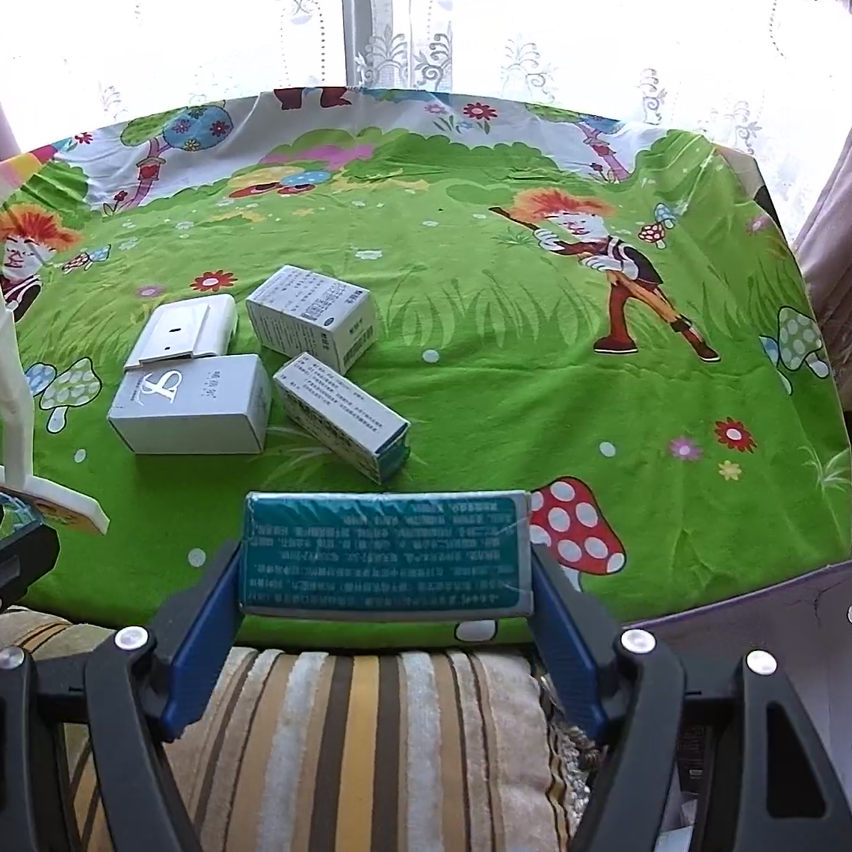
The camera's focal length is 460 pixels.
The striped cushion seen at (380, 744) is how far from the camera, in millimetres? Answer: The z-distance from the camera to the striped cushion seen at (380, 744) is 127 mm.
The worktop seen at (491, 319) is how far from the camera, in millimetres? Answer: The z-distance from the camera to the worktop seen at (491, 319) is 304 mm.
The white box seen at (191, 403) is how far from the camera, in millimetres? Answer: The z-distance from the camera to the white box seen at (191, 403) is 220 mm.
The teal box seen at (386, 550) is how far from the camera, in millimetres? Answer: The z-distance from the camera to the teal box seen at (386, 550) is 102 mm.
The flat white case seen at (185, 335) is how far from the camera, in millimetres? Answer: The z-distance from the camera to the flat white case seen at (185, 335) is 250 mm.
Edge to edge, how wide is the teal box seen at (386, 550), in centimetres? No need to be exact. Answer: The estimated width of the teal box seen at (386, 550) is 3 cm.
